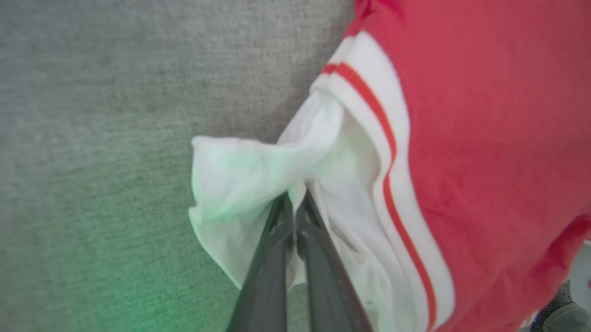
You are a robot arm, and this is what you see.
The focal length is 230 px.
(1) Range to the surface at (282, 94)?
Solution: 8.0 centimetres
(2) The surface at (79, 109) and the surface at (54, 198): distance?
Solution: 2.9 centimetres
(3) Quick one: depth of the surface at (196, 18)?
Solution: 7.0 centimetres
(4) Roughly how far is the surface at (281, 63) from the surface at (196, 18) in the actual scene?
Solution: 3.0 centimetres
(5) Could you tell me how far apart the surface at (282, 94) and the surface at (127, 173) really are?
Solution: 5.8 centimetres
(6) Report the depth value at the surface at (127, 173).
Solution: 7.3 centimetres
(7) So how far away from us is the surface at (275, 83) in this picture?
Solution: 7.8 centimetres
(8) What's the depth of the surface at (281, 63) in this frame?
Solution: 7.7 centimetres
